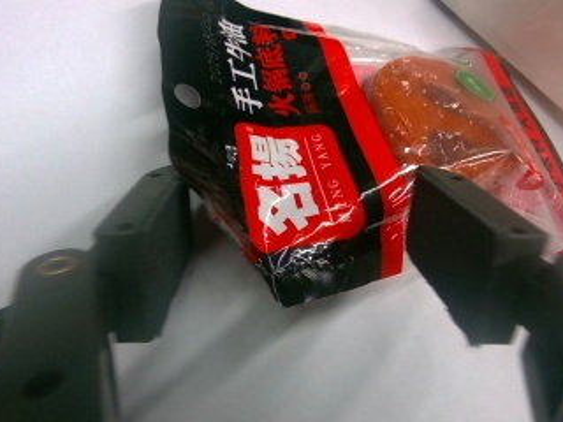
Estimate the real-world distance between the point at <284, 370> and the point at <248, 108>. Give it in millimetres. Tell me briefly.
My estimate is 76mm.
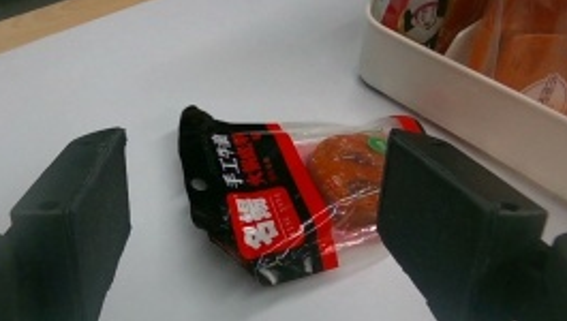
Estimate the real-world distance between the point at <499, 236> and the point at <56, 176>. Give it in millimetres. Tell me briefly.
My estimate is 74mm.
